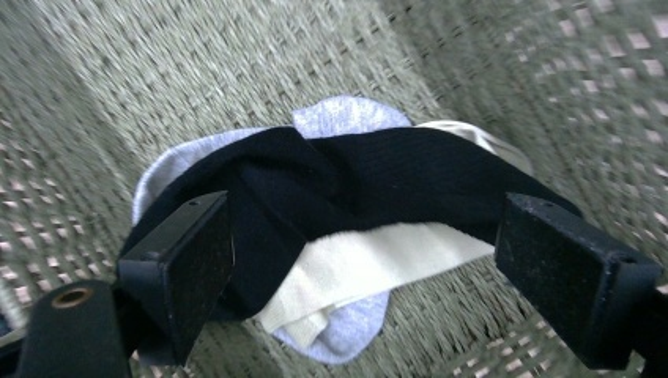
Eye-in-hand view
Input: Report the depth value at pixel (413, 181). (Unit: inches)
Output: around 6.5 in
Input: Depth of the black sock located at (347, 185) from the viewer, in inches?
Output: around 6.7 in
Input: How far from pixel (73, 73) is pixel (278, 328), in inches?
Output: around 7.3 in
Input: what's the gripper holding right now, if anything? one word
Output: Nothing
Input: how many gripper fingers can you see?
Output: There are two gripper fingers in view.
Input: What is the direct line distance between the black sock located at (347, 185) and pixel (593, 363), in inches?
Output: around 4.6 in
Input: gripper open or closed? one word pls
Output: Open
